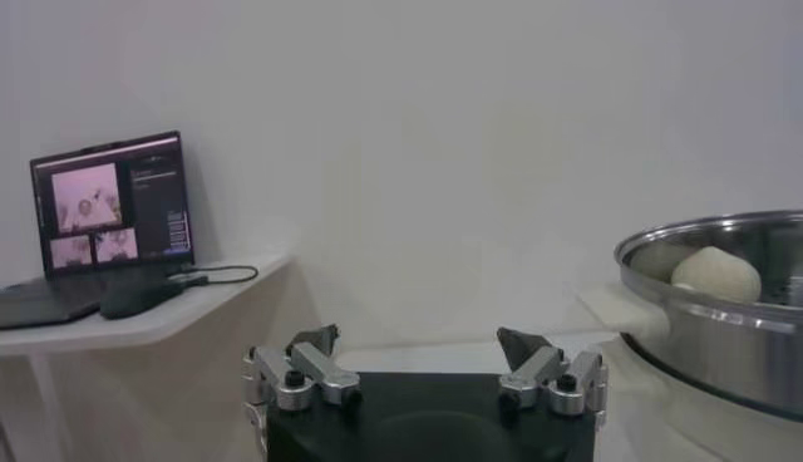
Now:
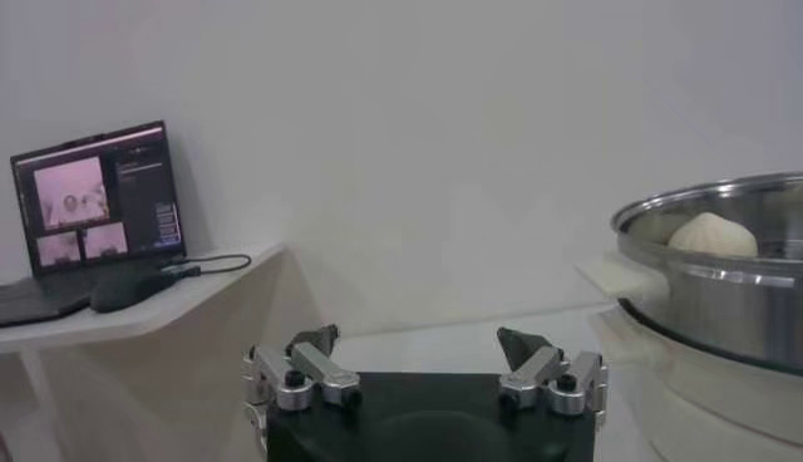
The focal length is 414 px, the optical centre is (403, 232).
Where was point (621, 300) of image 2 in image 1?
[622, 334]
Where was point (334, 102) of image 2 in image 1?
[346, 119]
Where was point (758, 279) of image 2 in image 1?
[758, 323]
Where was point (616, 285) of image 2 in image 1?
[617, 319]
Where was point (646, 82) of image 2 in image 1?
[656, 111]
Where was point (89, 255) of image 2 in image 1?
[100, 259]
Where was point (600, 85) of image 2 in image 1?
[609, 113]
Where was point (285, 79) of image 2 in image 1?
[299, 95]
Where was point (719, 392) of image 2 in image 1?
[718, 432]
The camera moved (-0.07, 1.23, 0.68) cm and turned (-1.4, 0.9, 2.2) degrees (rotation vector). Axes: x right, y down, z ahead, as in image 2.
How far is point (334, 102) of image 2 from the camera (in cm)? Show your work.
Match in image 1: (346, 119)
Lens distortion: small
Without the rotation = (346, 119) rotated by (1.4, -0.9, -2.2) degrees = (334, 110)
Disparity in y = 110 − 102 = 8 px, too small to triangulate
Estimated depth ≈ 72.3 cm
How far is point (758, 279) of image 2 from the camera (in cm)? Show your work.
Match in image 1: (758, 323)
Lens distortion: small
Without the rotation = (758, 323) rotated by (1.4, -0.9, -2.2) degrees = (748, 298)
Disparity in y = 298 − 279 = 19 px
Pixels from centre = 298 − 232 = 66 px
Depth = (focal length × move down − pixels from centre × move ahead) ÷ disparity = (414 × 1.23 − 66 × 0.68) ÷ 19 = (509.22 − 44.88) ÷ 19 = 464.34 ÷ 19 = 24.4 cm
